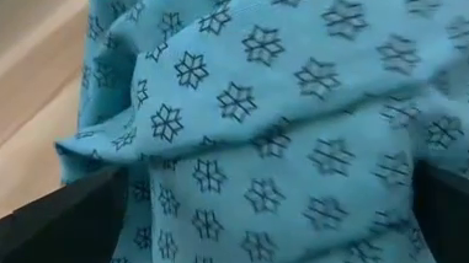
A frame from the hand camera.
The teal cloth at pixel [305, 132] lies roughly 0.021 meters from the fingertips.
